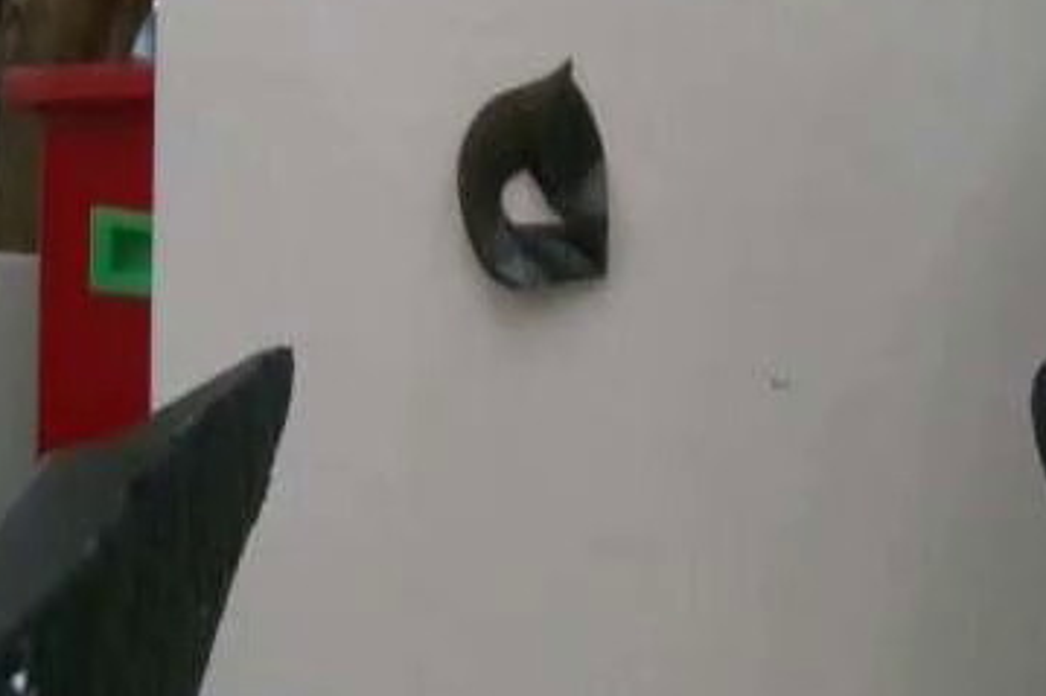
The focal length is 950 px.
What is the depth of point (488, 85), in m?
0.388
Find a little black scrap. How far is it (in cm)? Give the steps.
Location: (534, 179)
Edges: (457, 194), (603, 165)
Apparent size = sqrt((603 - 457)^2 + (194 - 165)^2) = 149 px
Real size: about 6.1 cm
Distance = focal length * real size / apparent size = 950 * 6.1 / 149 = 38.9 cm
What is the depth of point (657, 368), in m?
0.387
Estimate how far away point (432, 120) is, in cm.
39.3
